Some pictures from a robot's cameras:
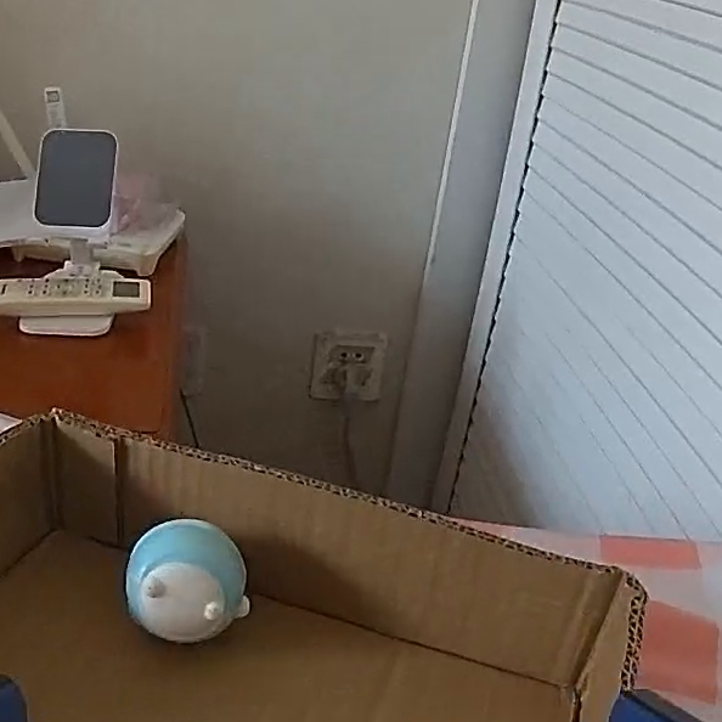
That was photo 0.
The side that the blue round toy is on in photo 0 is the left.
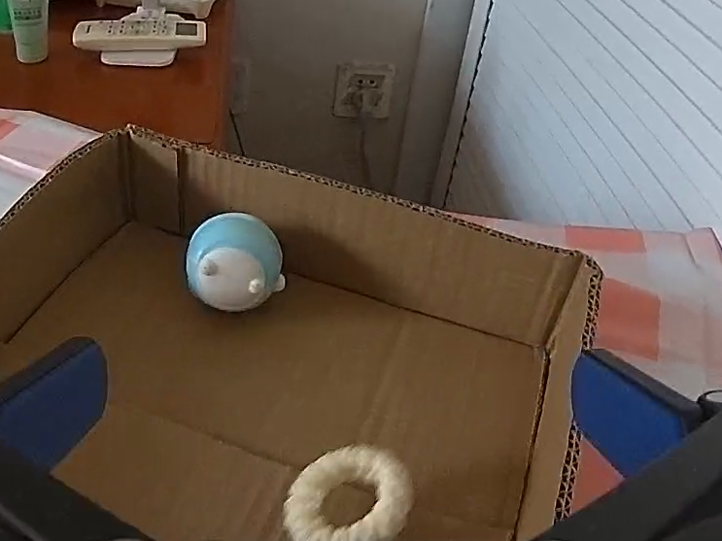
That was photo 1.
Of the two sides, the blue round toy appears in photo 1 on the left.
